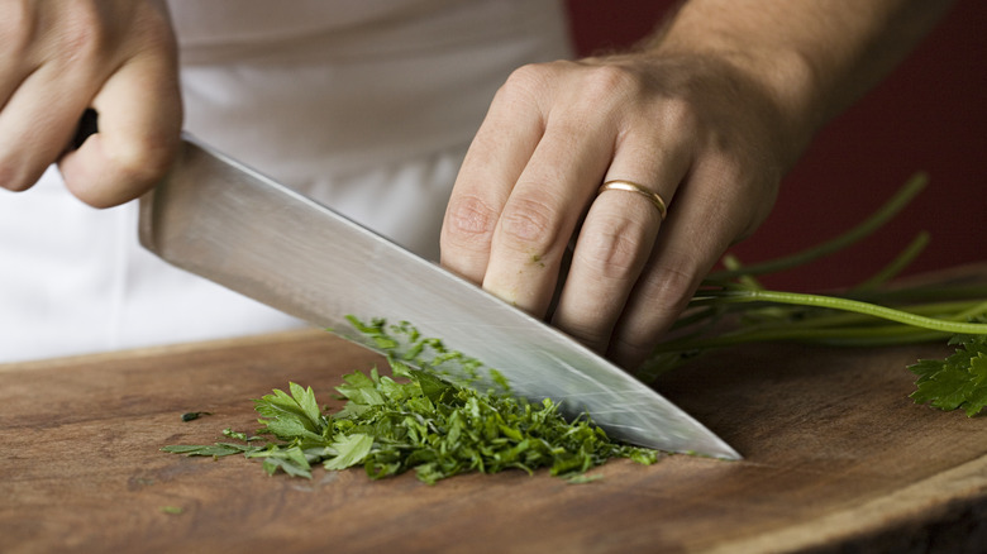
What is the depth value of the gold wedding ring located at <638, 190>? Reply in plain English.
Along the camera's viewing axis, the gold wedding ring located at <638, 190> is 41.3 cm out.
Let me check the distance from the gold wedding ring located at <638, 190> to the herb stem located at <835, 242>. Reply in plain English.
Between the gold wedding ring located at <638, 190> and the herb stem located at <835, 242>, the distance is 16.9 cm.
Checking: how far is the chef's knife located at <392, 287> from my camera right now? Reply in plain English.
Seen from the camera, the chef's knife located at <392, 287> lies at a depth of 43.2 cm.
